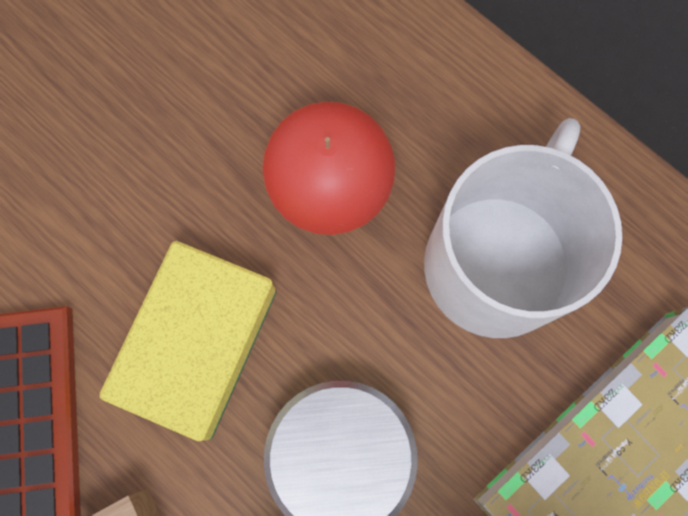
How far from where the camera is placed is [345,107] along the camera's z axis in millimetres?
412

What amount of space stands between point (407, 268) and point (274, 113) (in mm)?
135

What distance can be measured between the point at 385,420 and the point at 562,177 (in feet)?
0.543

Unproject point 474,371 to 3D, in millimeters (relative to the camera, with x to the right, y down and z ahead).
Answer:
(79, 69, 439)

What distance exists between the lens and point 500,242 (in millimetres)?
453

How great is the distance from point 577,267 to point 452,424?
119mm

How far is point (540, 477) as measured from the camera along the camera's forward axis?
394 millimetres

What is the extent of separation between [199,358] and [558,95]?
11.33 inches

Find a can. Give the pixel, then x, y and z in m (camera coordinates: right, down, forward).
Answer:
(340, 453), at (-0.002, 0.107, 0.394)

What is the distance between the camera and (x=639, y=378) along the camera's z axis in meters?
0.406

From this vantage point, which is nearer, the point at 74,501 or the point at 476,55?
the point at 74,501

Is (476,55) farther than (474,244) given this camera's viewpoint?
Yes

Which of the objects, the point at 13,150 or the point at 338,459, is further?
the point at 13,150

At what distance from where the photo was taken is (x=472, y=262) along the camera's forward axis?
45.0 centimetres

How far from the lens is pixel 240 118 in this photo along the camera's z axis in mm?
476

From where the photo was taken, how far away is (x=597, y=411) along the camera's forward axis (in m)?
0.402

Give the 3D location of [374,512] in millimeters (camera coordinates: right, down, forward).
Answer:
(16, 137, 388)

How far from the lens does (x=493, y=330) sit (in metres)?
0.416
